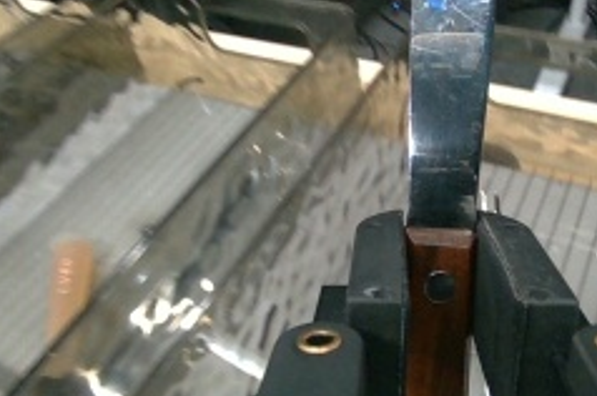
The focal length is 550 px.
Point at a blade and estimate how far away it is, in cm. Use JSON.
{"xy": [440, 83], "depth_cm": 8.4}
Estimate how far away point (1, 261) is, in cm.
29.9
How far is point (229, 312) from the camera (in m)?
0.19
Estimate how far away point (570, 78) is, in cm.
27.2
